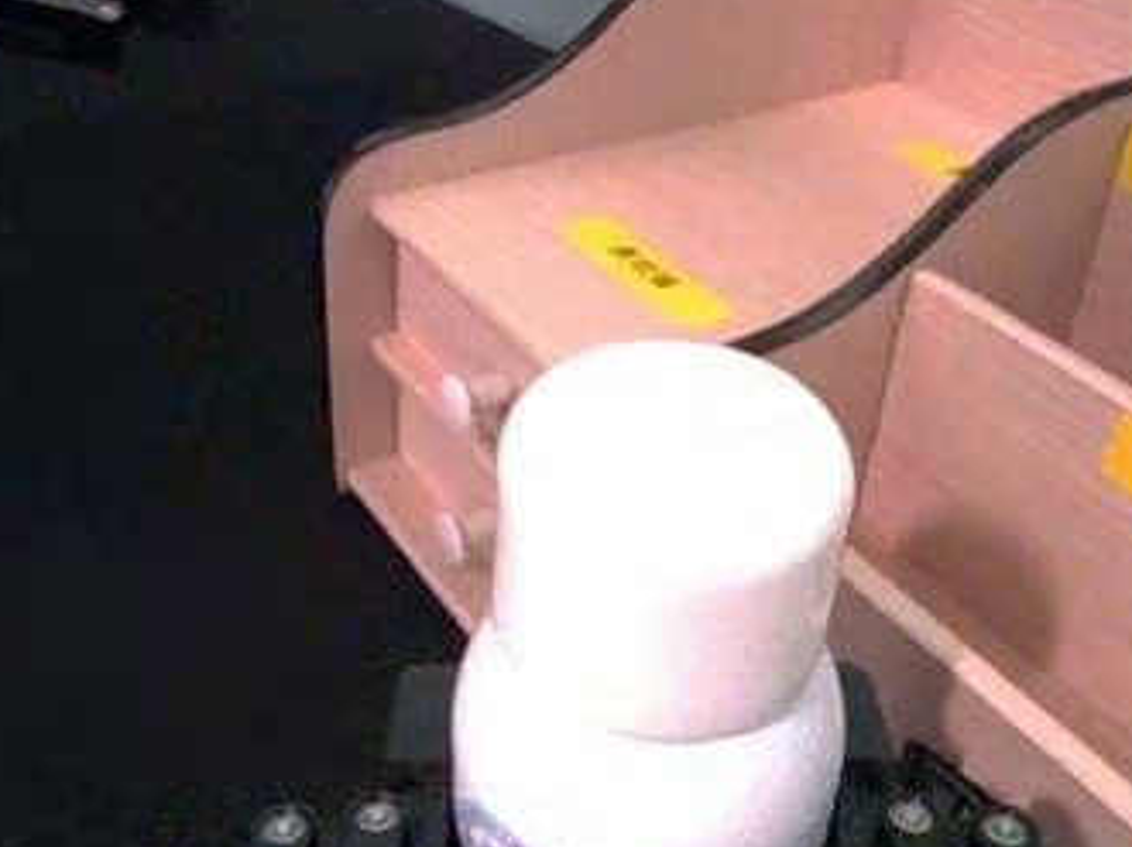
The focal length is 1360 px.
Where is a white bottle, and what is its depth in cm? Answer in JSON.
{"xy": [643, 718], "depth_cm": 12.4}
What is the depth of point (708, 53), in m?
0.35
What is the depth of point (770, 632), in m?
0.12
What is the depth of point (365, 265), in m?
0.32
